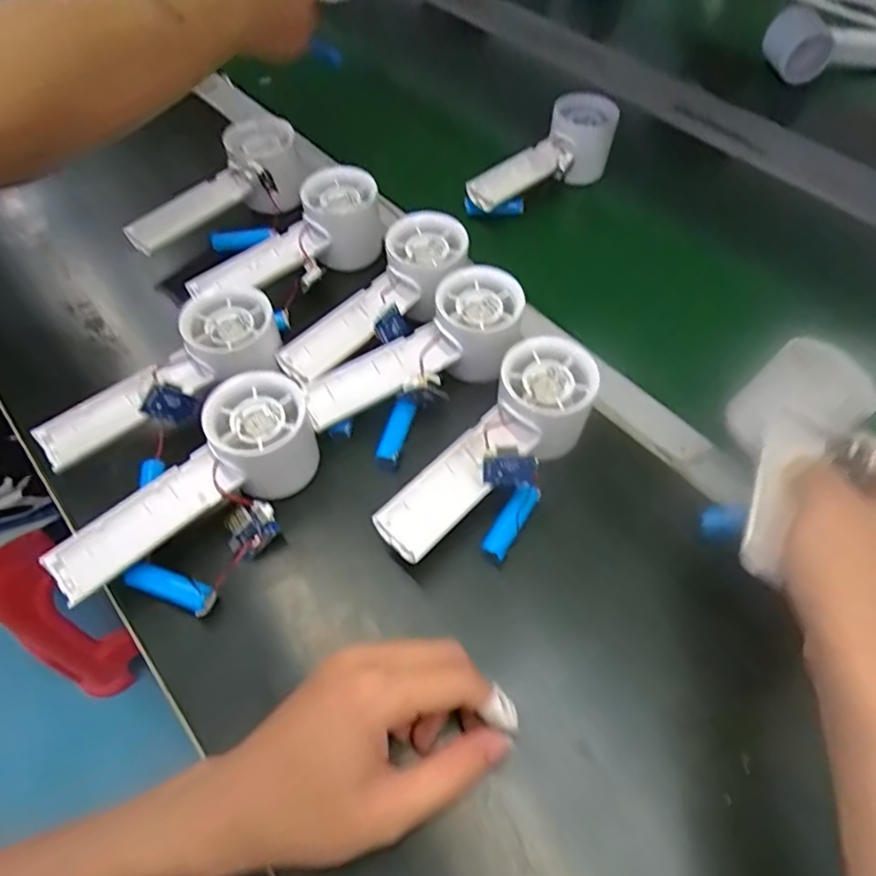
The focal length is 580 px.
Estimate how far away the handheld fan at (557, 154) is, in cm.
52.2
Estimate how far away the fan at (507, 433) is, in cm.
34.7
